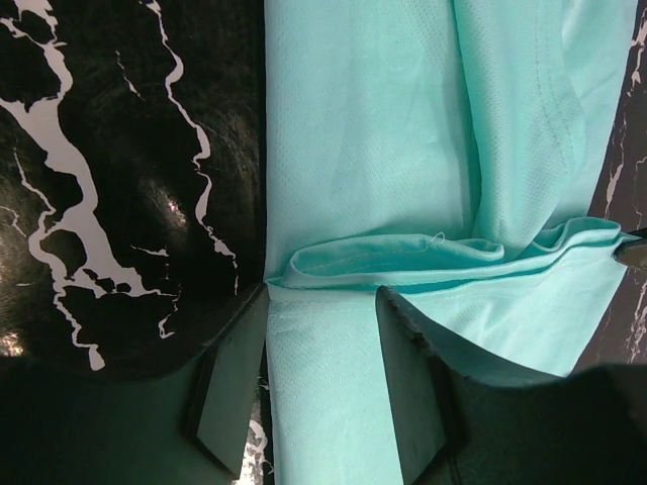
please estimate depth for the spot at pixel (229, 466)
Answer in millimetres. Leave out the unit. 103
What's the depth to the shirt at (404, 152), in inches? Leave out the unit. 6.3
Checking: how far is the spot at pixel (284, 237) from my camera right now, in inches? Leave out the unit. 5.7
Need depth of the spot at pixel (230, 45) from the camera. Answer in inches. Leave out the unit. 4.8
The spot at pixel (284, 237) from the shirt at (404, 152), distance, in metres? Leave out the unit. 0.061
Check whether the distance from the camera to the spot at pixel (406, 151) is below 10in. Yep.
